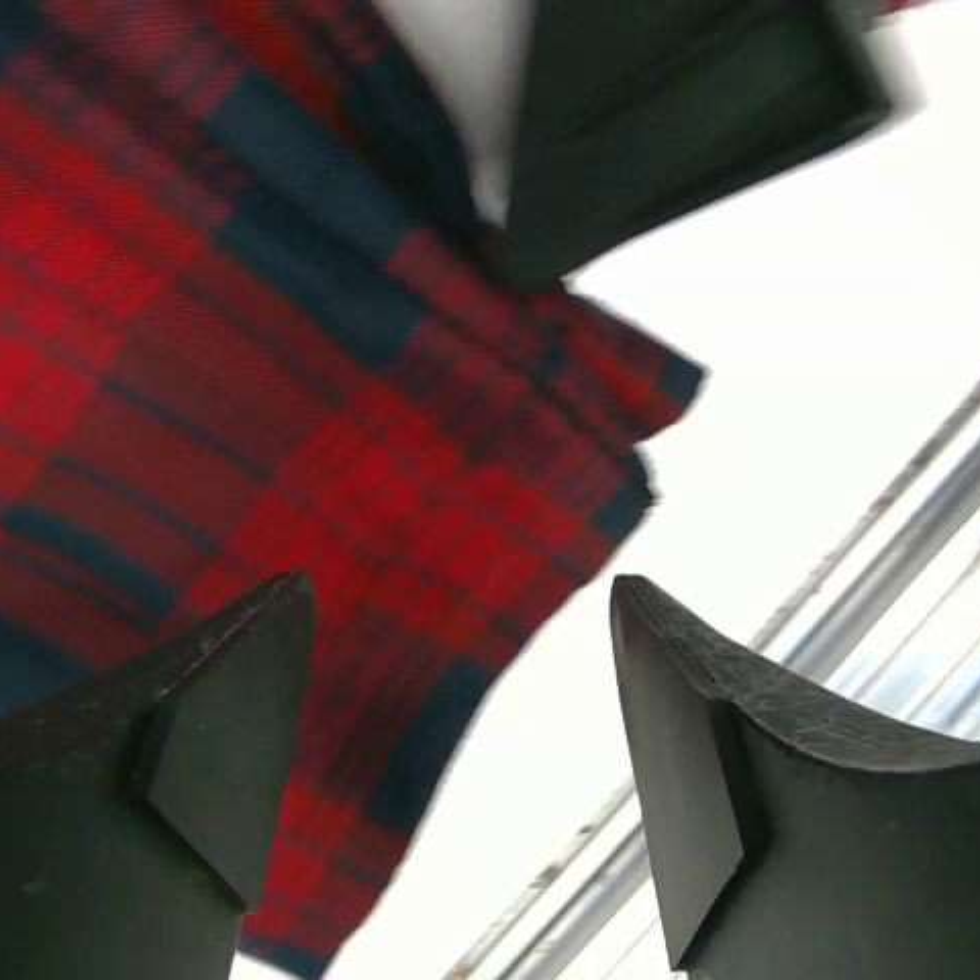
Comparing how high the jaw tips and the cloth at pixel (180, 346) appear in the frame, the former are lower.
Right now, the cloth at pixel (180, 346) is 81 mm from the gripper tips.
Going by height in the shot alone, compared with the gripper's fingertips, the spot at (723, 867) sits lower.
